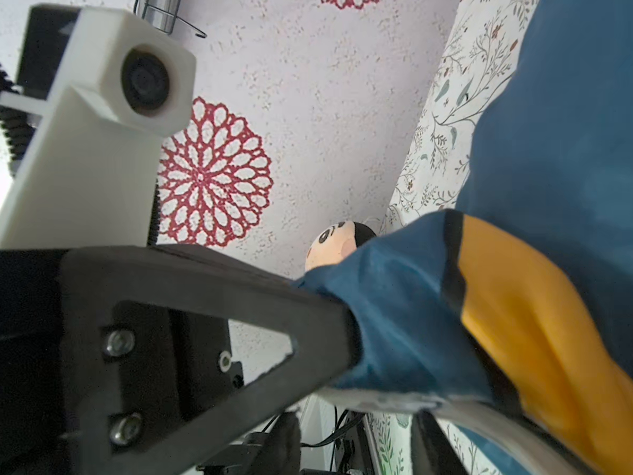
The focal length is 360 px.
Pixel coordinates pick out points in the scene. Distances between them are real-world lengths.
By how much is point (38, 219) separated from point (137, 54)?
0.05m

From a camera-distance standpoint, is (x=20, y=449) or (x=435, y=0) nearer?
(x=20, y=449)

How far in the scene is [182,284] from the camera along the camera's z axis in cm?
9.5

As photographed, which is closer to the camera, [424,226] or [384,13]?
[424,226]

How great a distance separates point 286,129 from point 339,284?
0.49 m

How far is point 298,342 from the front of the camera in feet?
0.29

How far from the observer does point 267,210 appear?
58.8 cm

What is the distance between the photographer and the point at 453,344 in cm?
7.9

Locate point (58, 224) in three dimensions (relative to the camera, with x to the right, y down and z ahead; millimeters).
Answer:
(-74, -4, 112)

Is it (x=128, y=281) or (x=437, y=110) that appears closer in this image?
(x=128, y=281)

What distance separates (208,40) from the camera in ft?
1.64

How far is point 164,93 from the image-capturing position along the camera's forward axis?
0.12m

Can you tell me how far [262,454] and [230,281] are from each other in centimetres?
3.8

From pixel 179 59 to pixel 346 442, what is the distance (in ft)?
1.37

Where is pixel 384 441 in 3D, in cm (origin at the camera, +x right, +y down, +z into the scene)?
(7.2, 19.5, 36.3)

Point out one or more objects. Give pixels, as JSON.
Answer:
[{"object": "plush doll", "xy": [338, 241]}]

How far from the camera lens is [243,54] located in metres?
0.51

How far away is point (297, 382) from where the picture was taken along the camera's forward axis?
87 millimetres
